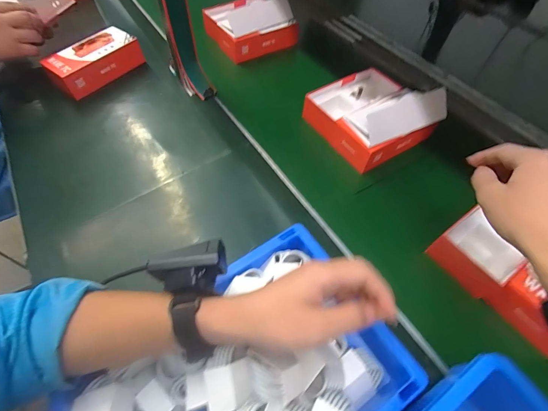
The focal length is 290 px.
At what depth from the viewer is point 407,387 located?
289 millimetres

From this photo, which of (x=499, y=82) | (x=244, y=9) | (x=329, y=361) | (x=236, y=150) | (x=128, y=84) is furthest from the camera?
(x=499, y=82)

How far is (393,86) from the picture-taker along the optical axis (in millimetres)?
581

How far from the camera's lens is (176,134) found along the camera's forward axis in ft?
1.821

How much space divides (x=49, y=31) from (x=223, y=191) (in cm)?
59.3

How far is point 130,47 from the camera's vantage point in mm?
653

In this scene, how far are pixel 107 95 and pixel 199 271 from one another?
554 millimetres

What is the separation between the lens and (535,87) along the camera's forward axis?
3.122 ft

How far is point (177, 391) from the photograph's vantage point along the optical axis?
0.949 feet

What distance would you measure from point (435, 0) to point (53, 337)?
1369mm

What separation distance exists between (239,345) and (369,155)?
350mm

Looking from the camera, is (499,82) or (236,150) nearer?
(236,150)

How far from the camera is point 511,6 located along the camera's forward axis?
3.286ft

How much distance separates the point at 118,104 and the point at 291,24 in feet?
1.458

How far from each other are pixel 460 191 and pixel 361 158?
194mm

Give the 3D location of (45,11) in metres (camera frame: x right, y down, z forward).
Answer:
(-0.500, -0.425, 0.624)

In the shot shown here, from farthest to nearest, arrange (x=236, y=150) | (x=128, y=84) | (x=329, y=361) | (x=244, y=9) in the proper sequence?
1. (x=244, y=9)
2. (x=128, y=84)
3. (x=236, y=150)
4. (x=329, y=361)

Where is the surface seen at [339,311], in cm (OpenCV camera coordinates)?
(5.2, 8.4, 23.6)

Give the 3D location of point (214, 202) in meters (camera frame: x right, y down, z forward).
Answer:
(-0.102, -0.006, 0.498)

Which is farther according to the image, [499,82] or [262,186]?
[499,82]

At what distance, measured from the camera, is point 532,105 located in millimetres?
969

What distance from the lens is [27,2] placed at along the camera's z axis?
0.592 meters

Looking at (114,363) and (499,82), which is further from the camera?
(499,82)
